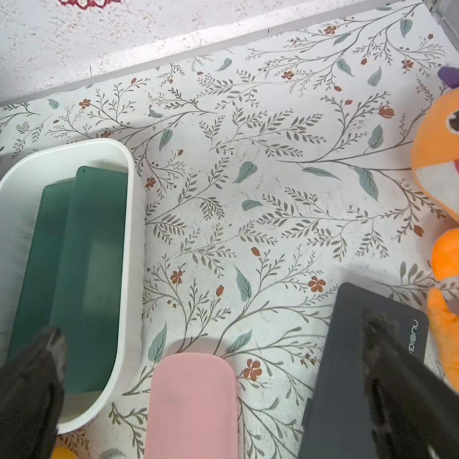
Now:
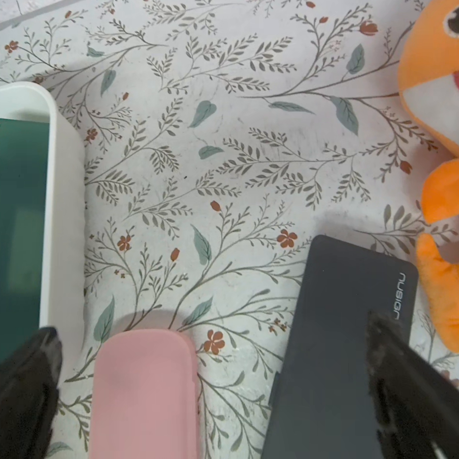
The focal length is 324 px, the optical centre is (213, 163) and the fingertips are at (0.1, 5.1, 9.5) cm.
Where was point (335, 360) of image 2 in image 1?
[358, 391]
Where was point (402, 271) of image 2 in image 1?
[415, 318]
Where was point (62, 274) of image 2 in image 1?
[133, 300]
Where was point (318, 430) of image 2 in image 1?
[343, 452]
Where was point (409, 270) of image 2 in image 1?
[421, 318]
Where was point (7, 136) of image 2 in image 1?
[90, 181]
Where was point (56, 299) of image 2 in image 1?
[129, 321]
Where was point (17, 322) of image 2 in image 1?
[90, 337]
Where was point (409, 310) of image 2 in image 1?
[421, 353]
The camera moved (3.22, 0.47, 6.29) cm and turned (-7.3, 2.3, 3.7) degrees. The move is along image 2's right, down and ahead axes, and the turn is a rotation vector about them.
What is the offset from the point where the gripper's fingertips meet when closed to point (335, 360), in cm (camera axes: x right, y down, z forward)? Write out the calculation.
Same point in image 1: (358, 391)
Lens distortion: small, but non-square pixels can throw off triangulation
Estimated depth ≈ 20.6 cm
Right of the camera ≈ 7.8 cm
Down from the camera ≈ 11.7 cm
From the fingertips = (right, down, depth) − fingertips = (7.8, 11.7, 20.6) − (0.1, 5.1, 9.5) = (7.7, 6.6, 11.1) cm
Between the fingers? no
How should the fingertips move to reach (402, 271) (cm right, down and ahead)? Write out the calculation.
Same point in image 1: (415, 318)
Lens distortion: small, but non-square pixels can throw off triangulation
Estimated depth ≈ 21.3 cm
Right of the camera ≈ 12.4 cm
Down from the camera ≈ 6.7 cm
From the fingertips = (right, down, depth) − fingertips = (12.4, 6.7, 21.3) − (0.1, 5.1, 9.5) = (12.3, 1.6, 11.8) cm
Between the fingers? no
